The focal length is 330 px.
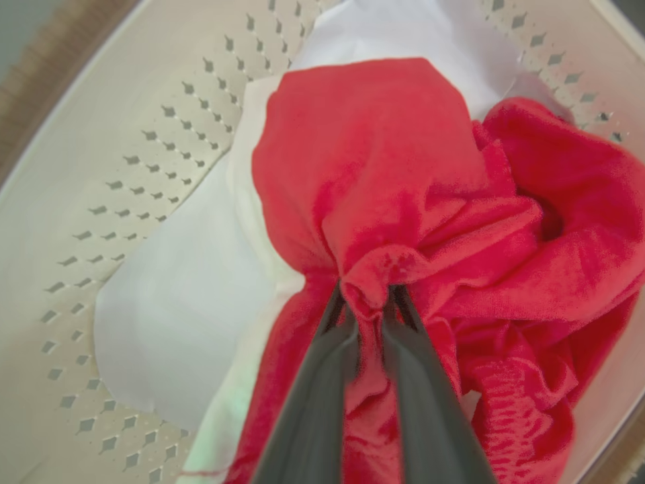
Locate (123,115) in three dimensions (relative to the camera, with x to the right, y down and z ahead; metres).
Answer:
(-0.081, -0.051, 0.144)

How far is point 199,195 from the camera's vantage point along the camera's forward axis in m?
0.21

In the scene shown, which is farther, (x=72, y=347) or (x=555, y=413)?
(x=72, y=347)

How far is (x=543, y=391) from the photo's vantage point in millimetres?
112

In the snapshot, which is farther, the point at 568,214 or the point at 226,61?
the point at 226,61

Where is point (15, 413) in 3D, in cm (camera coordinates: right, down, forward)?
(-12.0, 6.7, 13.3)

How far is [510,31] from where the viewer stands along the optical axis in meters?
0.15

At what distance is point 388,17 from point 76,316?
225 mm

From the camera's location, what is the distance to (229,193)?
0.20 metres

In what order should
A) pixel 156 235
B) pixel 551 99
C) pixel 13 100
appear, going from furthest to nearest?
pixel 156 235, pixel 551 99, pixel 13 100

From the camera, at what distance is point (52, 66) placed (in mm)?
113

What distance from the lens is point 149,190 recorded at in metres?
0.18

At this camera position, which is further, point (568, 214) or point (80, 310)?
point (80, 310)

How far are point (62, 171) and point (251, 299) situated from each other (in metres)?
0.11

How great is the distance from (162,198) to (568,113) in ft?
0.74

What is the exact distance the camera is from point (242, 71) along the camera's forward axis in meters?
0.18

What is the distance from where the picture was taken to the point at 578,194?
0.13 meters

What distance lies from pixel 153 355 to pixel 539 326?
19.9cm

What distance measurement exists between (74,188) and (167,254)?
0.07m

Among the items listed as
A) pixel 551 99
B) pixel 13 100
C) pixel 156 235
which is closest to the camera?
pixel 13 100

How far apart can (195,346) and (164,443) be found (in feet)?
0.17

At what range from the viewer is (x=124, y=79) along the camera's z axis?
0.13 m

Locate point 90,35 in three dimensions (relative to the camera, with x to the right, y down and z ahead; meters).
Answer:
(-0.075, -0.067, 0.115)
